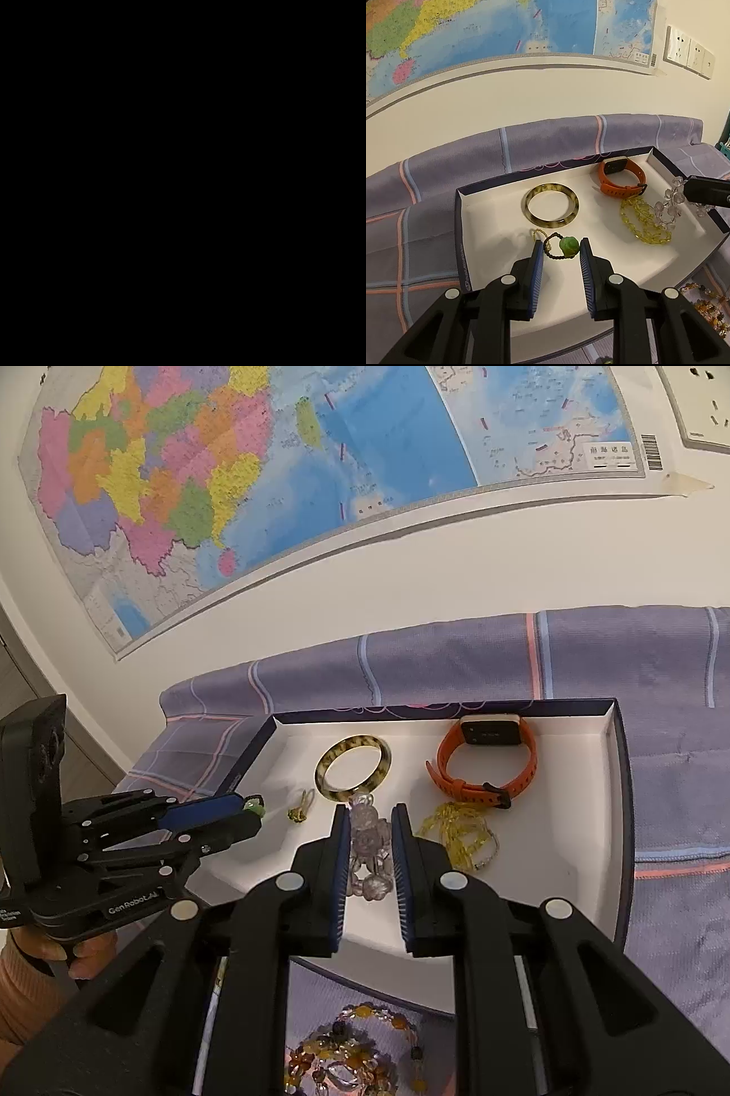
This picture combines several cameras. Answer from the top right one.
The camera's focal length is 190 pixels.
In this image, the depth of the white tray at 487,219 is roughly 20.1cm.
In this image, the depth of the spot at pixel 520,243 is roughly 18.0cm.
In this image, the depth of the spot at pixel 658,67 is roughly 28.3cm.
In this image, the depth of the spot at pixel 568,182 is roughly 24.0cm.
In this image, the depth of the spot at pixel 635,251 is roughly 17.0cm.
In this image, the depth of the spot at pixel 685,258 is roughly 15.6cm.
